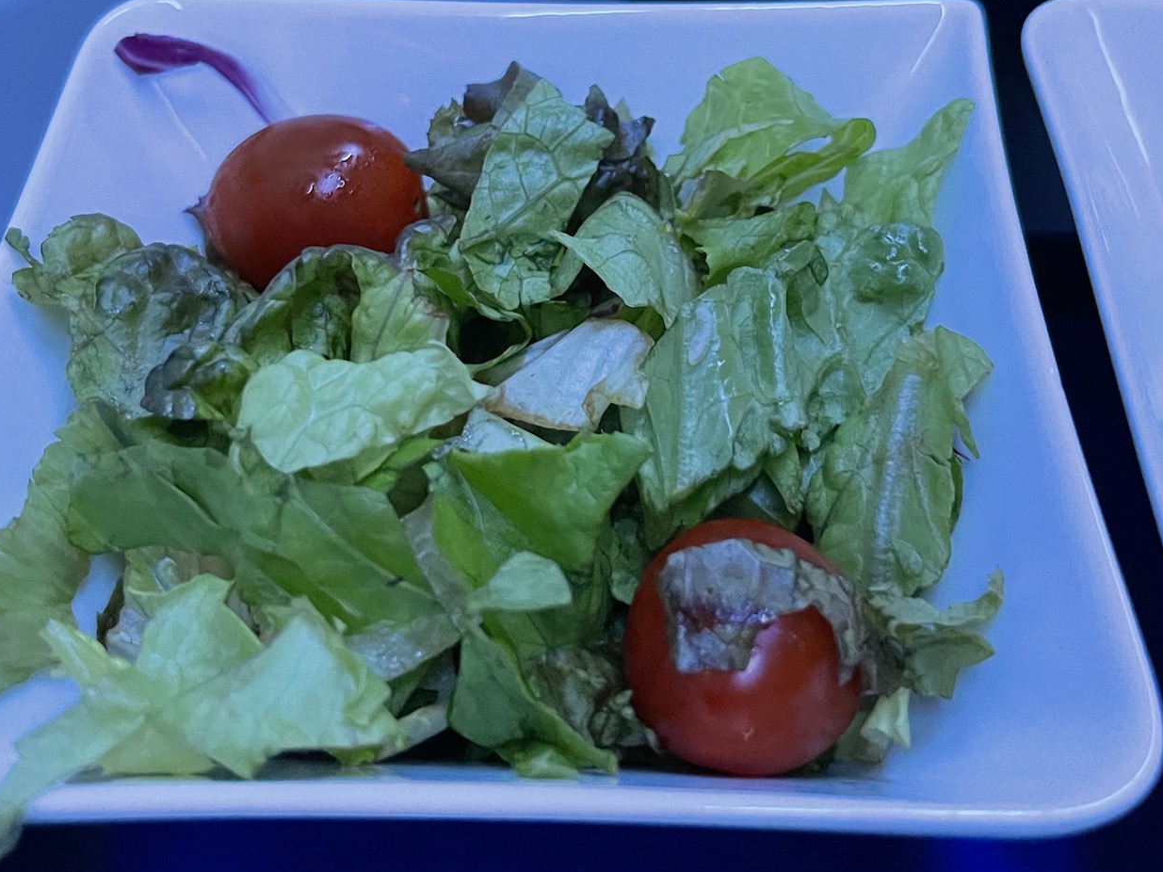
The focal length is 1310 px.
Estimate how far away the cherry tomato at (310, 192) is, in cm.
16.3
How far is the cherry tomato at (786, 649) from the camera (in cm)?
12.0
